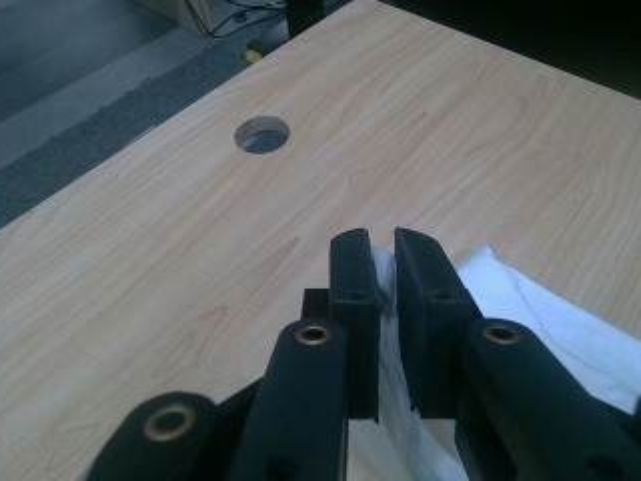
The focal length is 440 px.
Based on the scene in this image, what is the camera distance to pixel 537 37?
48.9cm

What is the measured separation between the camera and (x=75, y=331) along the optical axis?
0.292 m

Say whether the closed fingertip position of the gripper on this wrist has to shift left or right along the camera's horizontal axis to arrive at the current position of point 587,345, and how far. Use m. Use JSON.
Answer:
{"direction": "right", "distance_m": 0.152}

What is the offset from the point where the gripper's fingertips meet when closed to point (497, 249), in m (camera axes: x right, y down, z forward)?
(0.114, -0.001, 0.194)

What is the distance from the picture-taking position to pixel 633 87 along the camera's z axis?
0.444m

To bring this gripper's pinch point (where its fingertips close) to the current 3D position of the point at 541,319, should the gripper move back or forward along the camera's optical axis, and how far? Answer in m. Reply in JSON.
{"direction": "forward", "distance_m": 0.160}

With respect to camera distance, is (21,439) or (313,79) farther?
(313,79)

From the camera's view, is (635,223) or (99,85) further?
(99,85)

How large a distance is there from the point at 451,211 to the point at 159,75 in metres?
1.396

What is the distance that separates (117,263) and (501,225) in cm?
28.4

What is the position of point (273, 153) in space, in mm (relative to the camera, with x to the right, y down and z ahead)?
(-40, -75, 376)

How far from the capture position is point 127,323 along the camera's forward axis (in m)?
0.294

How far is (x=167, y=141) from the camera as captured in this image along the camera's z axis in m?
0.393

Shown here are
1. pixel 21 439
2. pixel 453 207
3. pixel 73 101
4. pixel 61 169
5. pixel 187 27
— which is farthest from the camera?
pixel 187 27

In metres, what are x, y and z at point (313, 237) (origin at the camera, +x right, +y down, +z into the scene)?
(-0.005, -0.002, 0.324)

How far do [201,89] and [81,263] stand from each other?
3.966ft

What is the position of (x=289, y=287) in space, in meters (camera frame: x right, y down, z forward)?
(-0.021, 0.032, 0.301)

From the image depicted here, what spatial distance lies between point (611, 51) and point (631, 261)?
0.288m

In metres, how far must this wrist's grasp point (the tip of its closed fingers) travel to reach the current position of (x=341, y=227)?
0.215

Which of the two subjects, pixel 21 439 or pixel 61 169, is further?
pixel 61 169

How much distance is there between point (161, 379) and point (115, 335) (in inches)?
1.87

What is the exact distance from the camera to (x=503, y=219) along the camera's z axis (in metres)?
0.322

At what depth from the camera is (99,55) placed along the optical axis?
1.530m

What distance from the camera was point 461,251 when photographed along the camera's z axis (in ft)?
1.011

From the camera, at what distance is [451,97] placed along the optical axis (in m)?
0.405

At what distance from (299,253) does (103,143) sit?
118.3 centimetres

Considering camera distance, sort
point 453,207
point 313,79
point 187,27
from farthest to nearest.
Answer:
point 187,27, point 313,79, point 453,207
